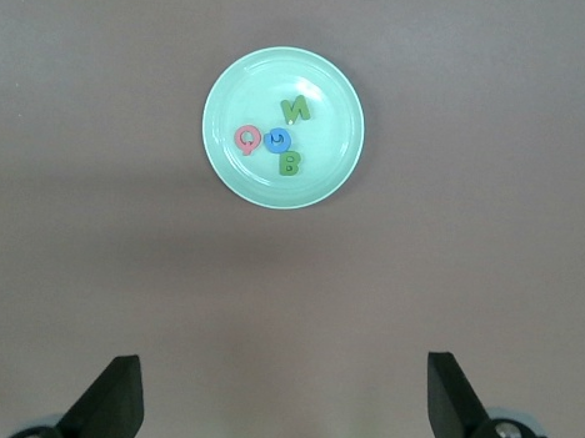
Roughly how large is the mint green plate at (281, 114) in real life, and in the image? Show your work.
True span: about 19.8 cm
Opposite edges: (283, 48), (283, 209)
Apparent span = 209 - 48 = 161 px
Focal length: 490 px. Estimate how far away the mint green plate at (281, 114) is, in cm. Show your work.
Depth = focal length * true span / apparent span = 490 * 19.8 / 161 = 60.3 cm
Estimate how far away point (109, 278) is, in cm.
66.0
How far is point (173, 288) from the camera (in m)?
0.659
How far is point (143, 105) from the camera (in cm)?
61.7
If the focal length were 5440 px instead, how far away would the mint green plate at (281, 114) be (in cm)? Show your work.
Depth = focal length * true span / apparent span = 5440 * 19.8 / 161 = 669.0 cm
